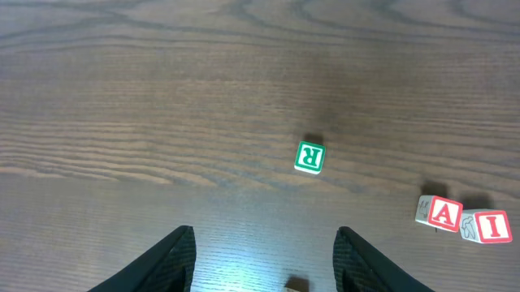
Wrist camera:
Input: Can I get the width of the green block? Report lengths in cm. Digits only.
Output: 2.9
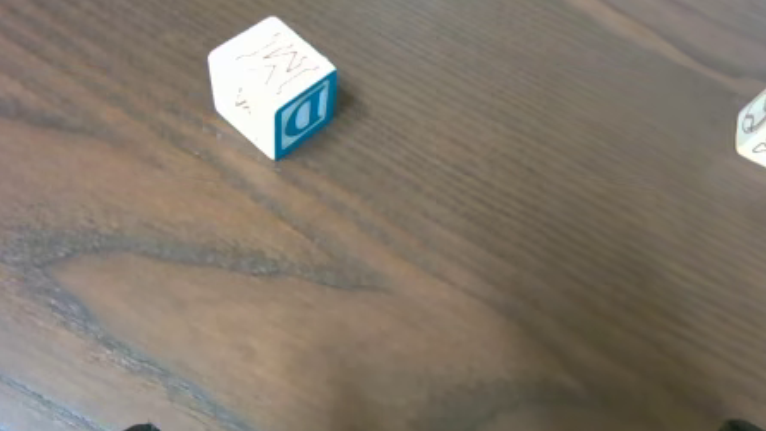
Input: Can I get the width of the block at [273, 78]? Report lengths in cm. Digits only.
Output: 4.1
